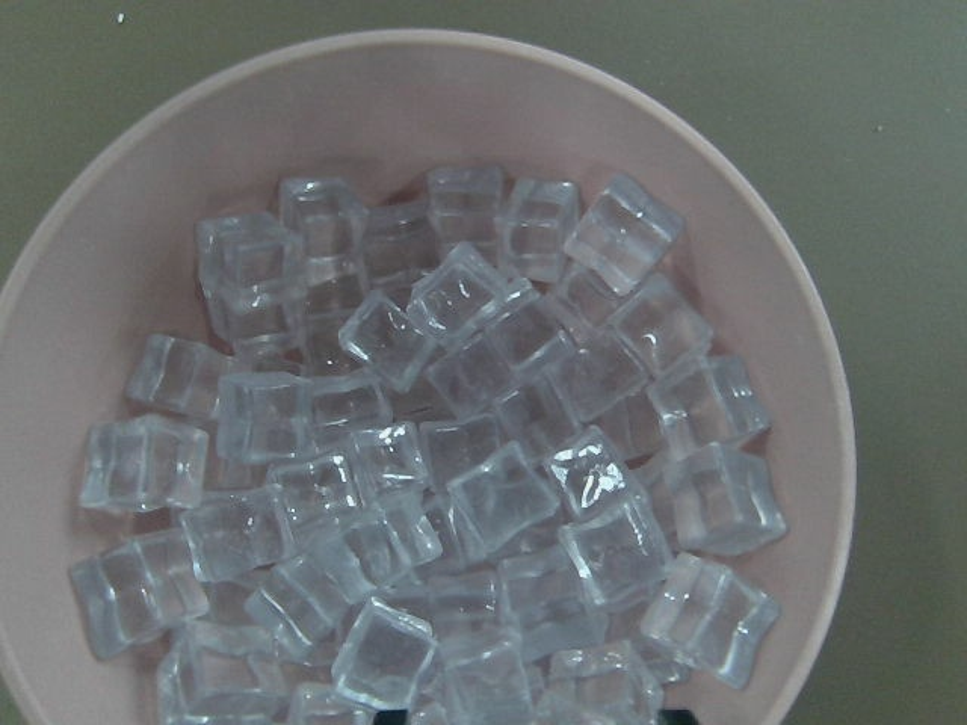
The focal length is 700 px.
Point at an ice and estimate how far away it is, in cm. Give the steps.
Position in the image: (145, 461)
Endpoints: (140, 511), (149, 414)
Apparent size = √((149 − 140)² + (511 − 414)²) = 97 px
True size ≈ 2.5 cm
Distance = focal length × true size ÷ apparent size = 700 × 2.5 ÷ 97 = 18.0 cm
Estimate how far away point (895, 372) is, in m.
0.275
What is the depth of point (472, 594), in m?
0.197
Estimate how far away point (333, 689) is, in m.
0.186
